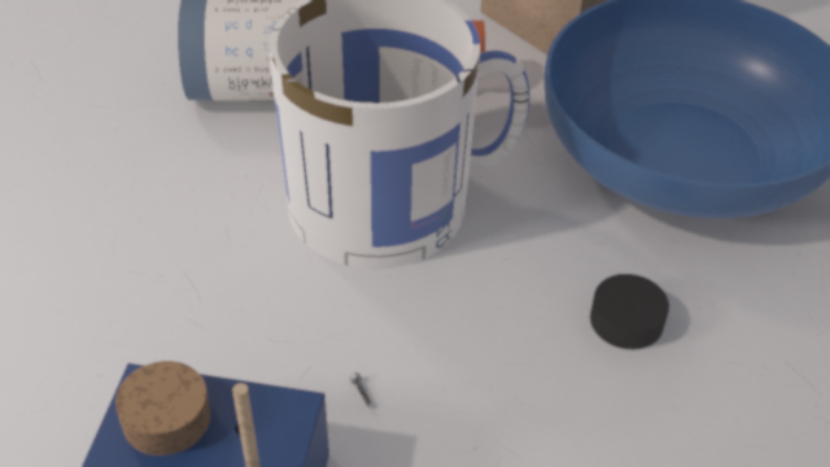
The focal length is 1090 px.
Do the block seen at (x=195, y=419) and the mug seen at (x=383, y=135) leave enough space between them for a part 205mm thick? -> no
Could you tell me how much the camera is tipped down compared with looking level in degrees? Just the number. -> 46
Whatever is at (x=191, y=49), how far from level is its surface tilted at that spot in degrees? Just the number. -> 56
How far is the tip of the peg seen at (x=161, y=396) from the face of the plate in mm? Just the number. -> 15
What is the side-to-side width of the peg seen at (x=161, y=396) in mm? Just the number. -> 35
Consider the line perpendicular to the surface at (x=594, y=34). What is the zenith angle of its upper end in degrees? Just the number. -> 74
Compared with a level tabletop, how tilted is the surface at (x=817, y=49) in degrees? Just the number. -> 86
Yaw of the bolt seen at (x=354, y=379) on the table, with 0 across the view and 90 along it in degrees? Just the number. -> 65
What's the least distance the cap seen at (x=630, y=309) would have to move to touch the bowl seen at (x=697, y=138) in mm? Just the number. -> 38
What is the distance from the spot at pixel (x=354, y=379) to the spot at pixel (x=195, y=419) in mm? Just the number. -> 100
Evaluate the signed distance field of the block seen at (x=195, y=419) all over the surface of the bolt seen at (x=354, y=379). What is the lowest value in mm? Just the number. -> 28
